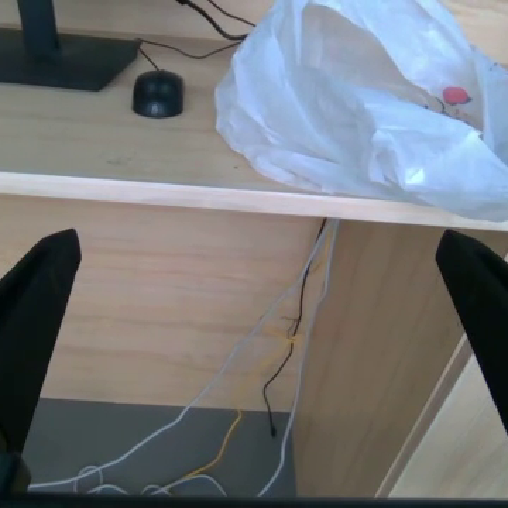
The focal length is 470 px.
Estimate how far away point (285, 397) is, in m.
1.220
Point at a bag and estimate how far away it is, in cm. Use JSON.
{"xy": [371, 110], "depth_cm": 26.3}
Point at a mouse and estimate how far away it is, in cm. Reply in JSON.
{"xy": [158, 100], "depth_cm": 45.0}
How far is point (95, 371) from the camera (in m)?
1.212
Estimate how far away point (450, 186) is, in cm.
27.8
